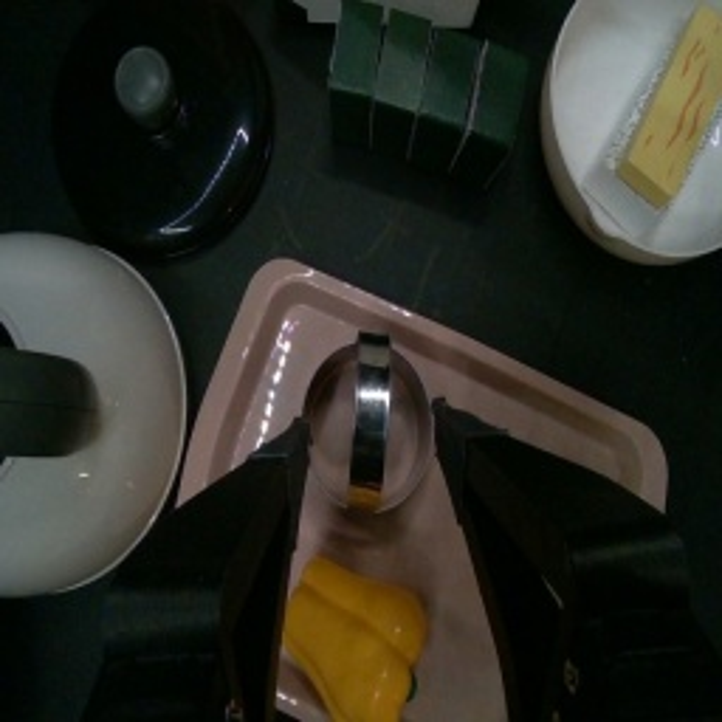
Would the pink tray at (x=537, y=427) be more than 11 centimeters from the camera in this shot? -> Yes.
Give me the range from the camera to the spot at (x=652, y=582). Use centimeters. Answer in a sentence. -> The distance from the camera to the spot at (x=652, y=582) is 7.2 centimeters.
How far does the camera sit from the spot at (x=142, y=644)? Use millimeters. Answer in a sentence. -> The depth of the spot at (x=142, y=644) is 69 millimeters.
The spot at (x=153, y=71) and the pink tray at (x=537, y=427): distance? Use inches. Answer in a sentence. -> The spot at (x=153, y=71) and the pink tray at (x=537, y=427) are 8.1 inches apart.
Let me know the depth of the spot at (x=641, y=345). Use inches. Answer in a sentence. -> The z-distance from the camera to the spot at (x=641, y=345) is 8.5 inches.
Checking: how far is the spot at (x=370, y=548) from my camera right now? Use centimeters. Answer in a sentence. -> The camera is separated from the spot at (x=370, y=548) by 20.8 centimeters.
